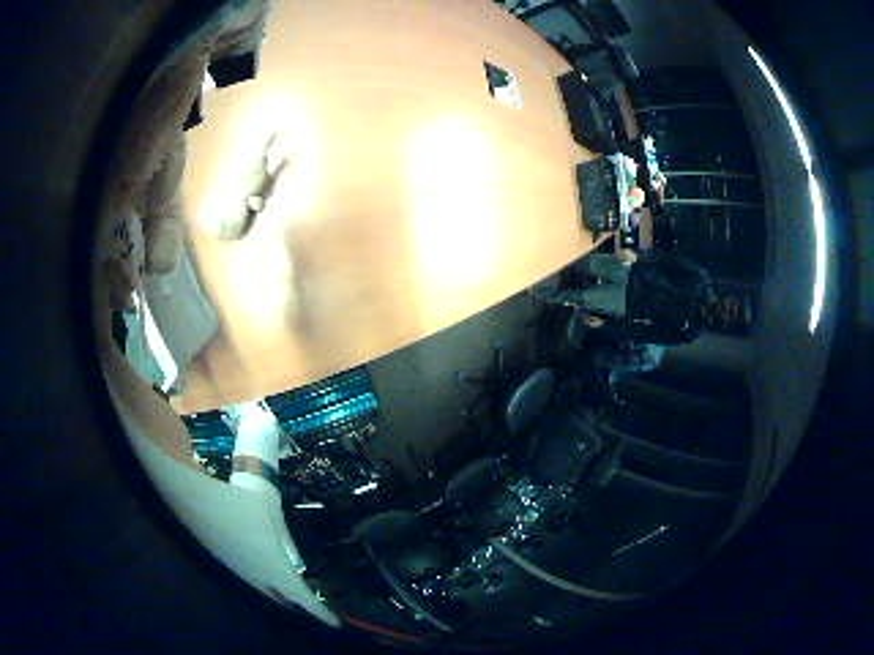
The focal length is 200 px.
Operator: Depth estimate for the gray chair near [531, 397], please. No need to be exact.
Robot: Depth: 1231 millimeters.
